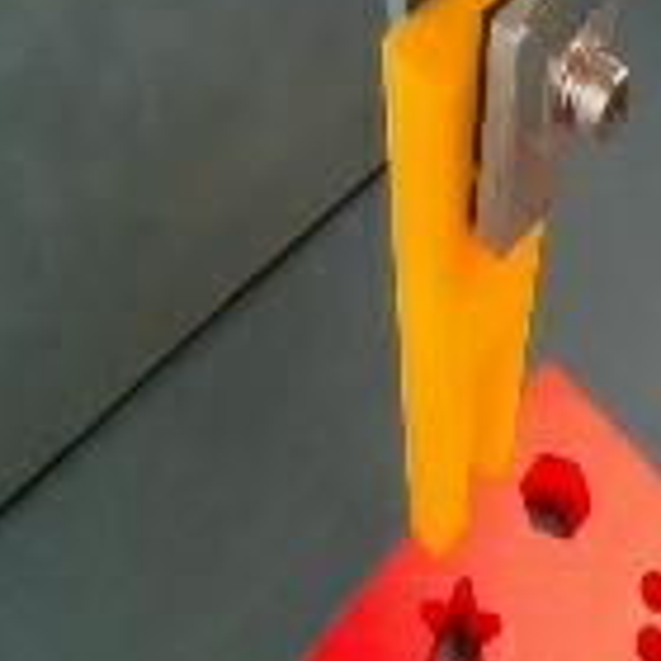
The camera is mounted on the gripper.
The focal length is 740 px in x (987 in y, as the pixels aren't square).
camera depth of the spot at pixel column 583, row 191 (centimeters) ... 49.0
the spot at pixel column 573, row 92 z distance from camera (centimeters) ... 10.6
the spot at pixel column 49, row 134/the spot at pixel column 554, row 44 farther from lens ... spot at pixel column 49, row 134
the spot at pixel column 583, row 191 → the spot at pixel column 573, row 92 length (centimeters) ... 41.0
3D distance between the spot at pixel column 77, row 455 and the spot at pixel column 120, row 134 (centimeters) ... 13.8
